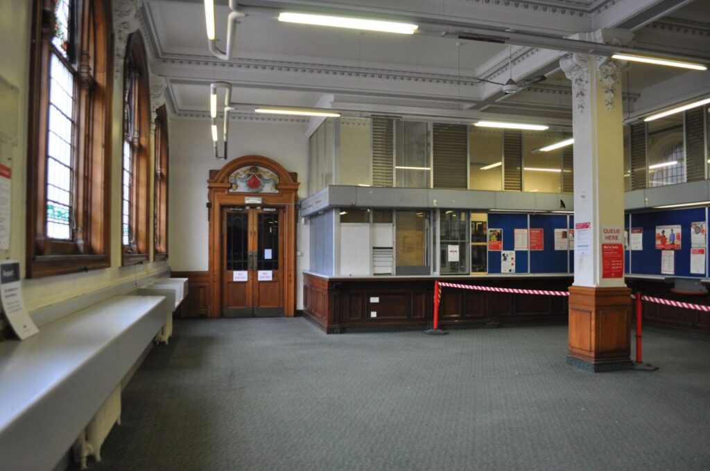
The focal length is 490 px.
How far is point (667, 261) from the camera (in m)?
8.359
